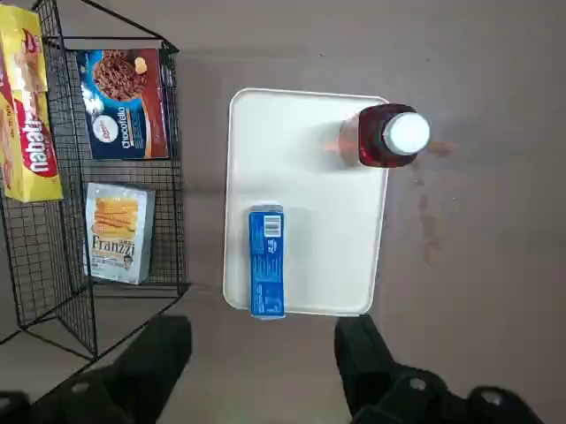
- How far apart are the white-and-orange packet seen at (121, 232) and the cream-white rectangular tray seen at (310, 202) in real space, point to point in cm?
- around 31.4 cm
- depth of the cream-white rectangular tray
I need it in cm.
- around 58.5 cm
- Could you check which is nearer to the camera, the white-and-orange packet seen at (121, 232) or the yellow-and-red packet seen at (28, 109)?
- the yellow-and-red packet
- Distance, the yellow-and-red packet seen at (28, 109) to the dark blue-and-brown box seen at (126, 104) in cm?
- around 16.1 cm
